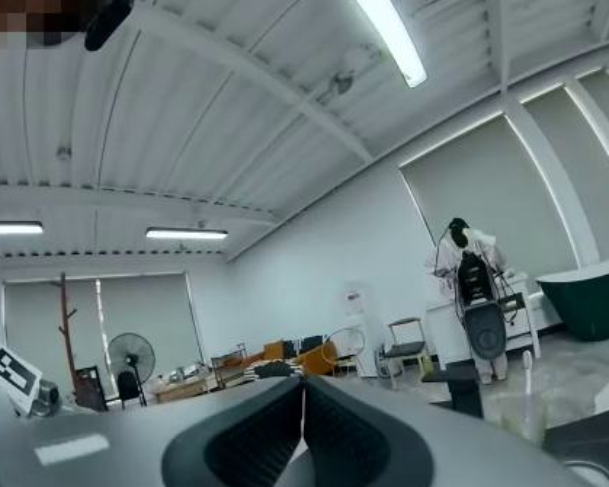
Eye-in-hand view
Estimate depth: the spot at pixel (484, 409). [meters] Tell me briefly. It's roughly 1.00 metres from the lens.
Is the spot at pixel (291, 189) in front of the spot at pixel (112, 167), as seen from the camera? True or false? false
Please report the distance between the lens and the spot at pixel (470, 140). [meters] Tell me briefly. 2.20 metres, roughly.
